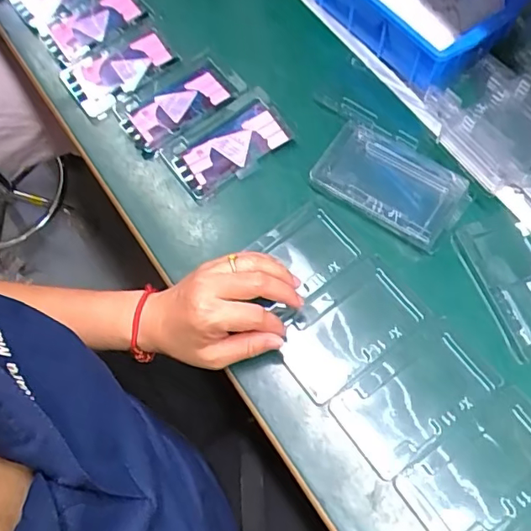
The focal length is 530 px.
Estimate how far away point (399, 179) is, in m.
0.492
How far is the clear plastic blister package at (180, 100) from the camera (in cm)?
56.0
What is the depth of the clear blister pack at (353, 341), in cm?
46.3
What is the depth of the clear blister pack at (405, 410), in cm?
43.9
